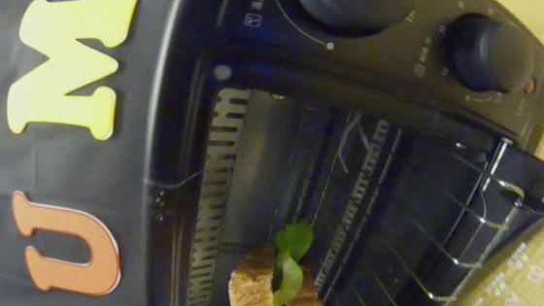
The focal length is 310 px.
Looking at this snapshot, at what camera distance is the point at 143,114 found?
0.57 m

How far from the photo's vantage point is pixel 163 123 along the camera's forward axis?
0.334ft

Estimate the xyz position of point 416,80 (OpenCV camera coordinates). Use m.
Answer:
(0.055, -0.035, 0.110)

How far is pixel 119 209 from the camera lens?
1.960 ft

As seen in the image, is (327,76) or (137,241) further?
(137,241)

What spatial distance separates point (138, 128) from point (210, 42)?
0.53 metres

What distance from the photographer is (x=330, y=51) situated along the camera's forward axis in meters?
0.10

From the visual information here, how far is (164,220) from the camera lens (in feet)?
0.38

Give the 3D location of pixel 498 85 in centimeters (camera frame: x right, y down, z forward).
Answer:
(8.8, -3.7, 9.8)

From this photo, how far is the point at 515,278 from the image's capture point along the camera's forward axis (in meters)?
0.12

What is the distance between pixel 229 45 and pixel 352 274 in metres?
0.23

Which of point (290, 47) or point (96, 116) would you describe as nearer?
point (290, 47)

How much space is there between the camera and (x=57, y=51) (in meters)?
0.51

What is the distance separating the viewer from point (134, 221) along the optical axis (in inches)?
23.92

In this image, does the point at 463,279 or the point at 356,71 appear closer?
the point at 356,71

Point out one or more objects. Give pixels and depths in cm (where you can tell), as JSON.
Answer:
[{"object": "wire rack", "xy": [418, 238]}, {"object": "black toaster oven", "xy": [330, 102], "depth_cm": 11.3}]

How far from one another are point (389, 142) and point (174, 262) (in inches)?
6.92

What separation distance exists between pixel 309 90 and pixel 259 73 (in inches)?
0.75
